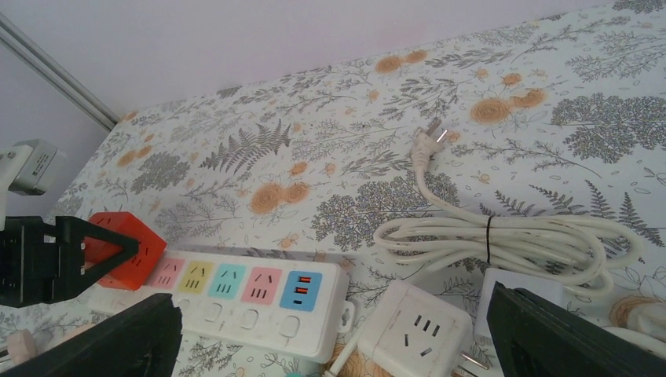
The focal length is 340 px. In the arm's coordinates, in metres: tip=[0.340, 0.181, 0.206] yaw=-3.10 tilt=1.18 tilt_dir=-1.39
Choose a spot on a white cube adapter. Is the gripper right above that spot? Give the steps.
White cube adapter: pixel (412, 330)
Spot straight below the gripper: below the image
Offset right in the image ≈ 0.000 m
Offset up in the image ≈ 0.038 m
Image right, in the arm's axes = (cos(yaw), sin(yaw)) = (cos(-3.10), sin(-3.10)) = (-0.999, -0.042)
Image up, in the arm's axes = (-sin(yaw), cos(yaw)) = (0.042, -0.999)
Move = offset right × image right + offset up × image up = 0.000 × (-0.999, -0.042) + 0.038 × (0.042, -0.999) = (0.002, -0.038) m
New position = tip + move = (0.340, 0.181) + (0.002, -0.038) = (0.342, 0.143) m
Length of the move = √(0.002² + (-0.038)²) = 0.038 m
Lined up (within 0.02 m)? 0.038 ≥ 0.02, so no
